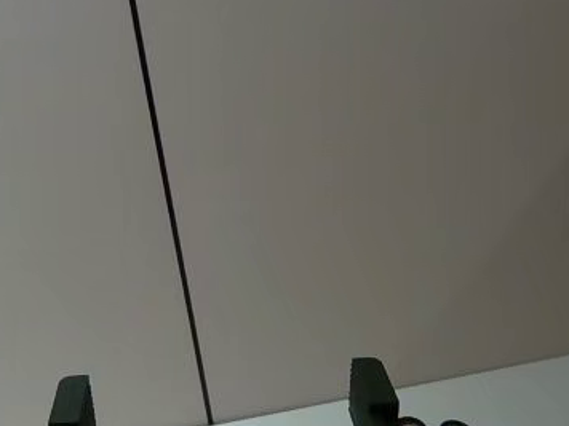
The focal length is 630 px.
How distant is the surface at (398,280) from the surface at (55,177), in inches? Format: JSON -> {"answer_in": 10.7}
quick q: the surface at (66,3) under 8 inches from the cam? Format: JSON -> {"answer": false}
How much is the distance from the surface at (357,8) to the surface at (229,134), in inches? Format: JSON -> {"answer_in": 4.6}
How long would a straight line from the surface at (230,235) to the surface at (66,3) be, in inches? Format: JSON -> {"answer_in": 7.7}
